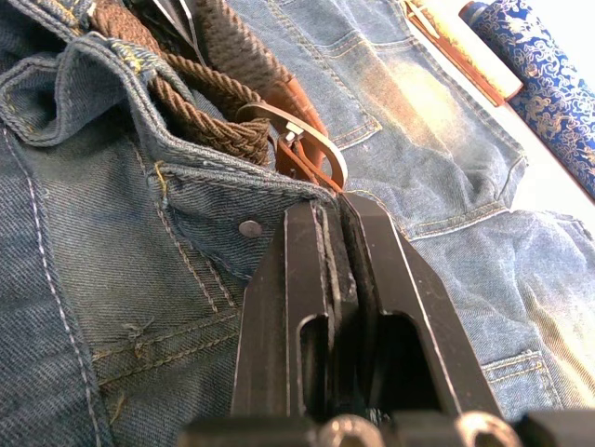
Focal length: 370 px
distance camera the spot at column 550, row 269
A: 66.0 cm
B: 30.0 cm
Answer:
B
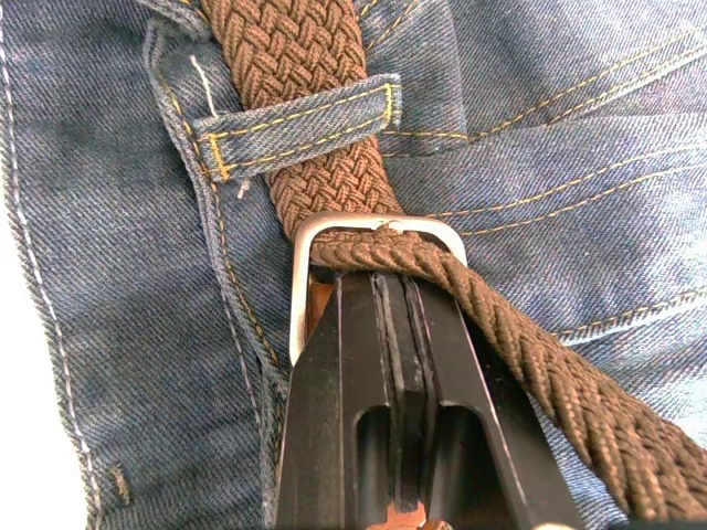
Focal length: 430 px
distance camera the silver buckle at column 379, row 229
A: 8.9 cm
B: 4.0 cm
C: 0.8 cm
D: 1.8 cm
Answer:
A
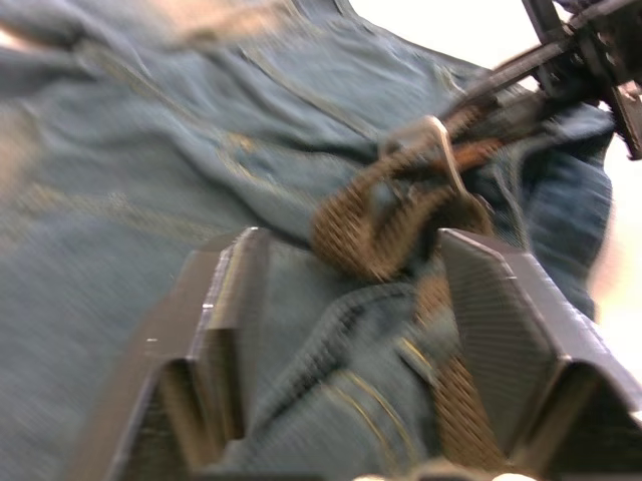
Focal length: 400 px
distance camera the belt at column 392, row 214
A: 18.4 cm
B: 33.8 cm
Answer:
A
